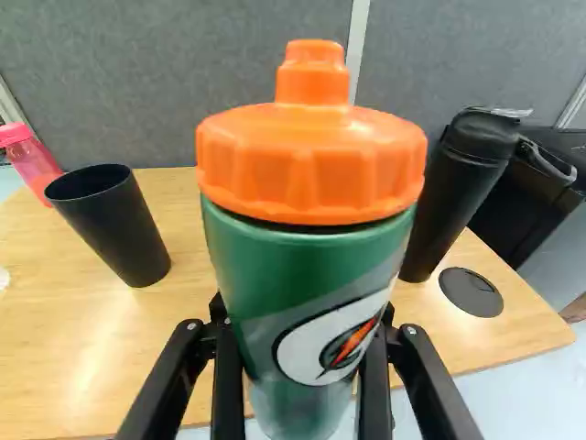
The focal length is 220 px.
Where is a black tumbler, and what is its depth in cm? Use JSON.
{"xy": [98, 199], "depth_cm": 22.6}
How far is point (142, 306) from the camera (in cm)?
31.0
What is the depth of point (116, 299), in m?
0.315
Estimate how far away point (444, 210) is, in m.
0.268
